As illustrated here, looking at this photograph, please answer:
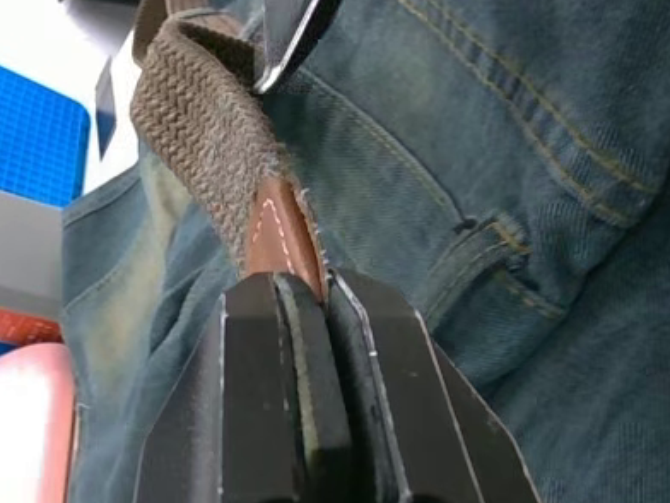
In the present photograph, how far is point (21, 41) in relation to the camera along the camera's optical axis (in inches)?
31.96

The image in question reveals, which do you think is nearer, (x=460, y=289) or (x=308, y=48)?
(x=308, y=48)

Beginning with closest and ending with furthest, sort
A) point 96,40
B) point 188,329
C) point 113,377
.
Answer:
point 188,329 < point 113,377 < point 96,40

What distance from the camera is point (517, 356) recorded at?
0.166 meters

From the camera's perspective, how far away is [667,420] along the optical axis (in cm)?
13.7

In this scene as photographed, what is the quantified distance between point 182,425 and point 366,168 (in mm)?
179

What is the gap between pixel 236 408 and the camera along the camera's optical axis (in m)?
0.061

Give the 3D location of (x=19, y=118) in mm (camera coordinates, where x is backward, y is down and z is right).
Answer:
(-683, -140, -333)

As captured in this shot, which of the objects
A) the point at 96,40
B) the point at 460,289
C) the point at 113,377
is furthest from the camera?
the point at 96,40

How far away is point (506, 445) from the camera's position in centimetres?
6.5

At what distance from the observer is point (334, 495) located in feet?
0.206

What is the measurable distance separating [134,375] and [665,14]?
331 mm

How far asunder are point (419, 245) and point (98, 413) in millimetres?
293

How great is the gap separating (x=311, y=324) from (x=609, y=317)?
0.099 m

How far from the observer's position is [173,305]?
30.7 cm

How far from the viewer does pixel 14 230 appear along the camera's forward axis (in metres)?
0.508

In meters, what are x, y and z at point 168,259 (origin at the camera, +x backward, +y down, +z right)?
(-0.321, 0.004, -0.082)

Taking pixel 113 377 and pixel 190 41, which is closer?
pixel 190 41

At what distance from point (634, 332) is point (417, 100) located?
0.106m

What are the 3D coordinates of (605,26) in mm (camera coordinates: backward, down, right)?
(-167, -52, 63)

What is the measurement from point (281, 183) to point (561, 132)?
0.085 meters

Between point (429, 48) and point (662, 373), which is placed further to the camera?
point (429, 48)

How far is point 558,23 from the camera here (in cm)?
17.9
